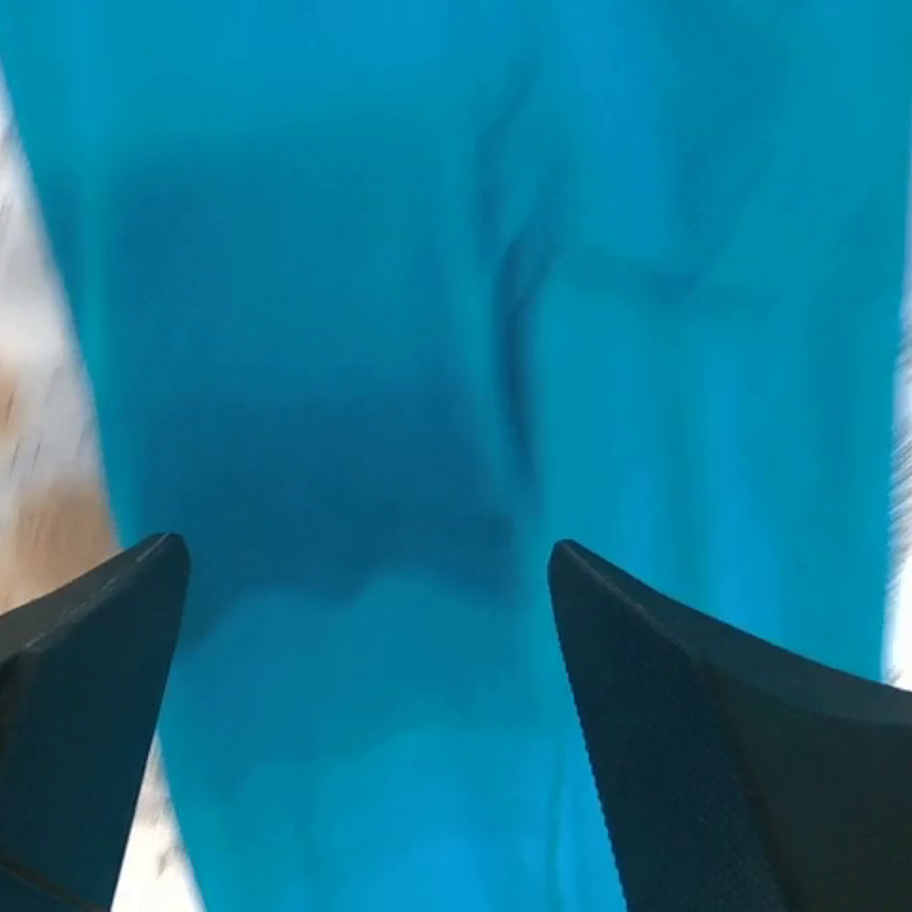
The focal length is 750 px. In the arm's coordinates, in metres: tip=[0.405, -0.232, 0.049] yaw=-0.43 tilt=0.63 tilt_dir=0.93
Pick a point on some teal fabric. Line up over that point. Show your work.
Teal fabric: pixel (449, 285)
Spot straight below the gripper: (348, 514)
Error right in the picture ≈ 0.023 m
Error up in the picture ≈ 0.051 m
Picture right, in the arm's axes = (cos(yaw), sin(yaw)) = (cos(-0.43), sin(-0.43)) = (0.909, -0.417)
Picture up, in the arm's axes = (-sin(yaw), cos(yaw)) = (0.417, 0.909)
Move = error right · picture right + error up · picture up = 0.023 · (0.909, -0.417) + 0.051 · (0.417, 0.909) = (0.042, 0.037) m
New position = tip + move = (0.405, -0.232) + (0.042, 0.037) = (0.447, -0.195) m
Distance to move = √(0.042² + 0.037²) = 0.056 m
Lined up already (within 0.02 m)? 0.056 ≥ 0.02, so no
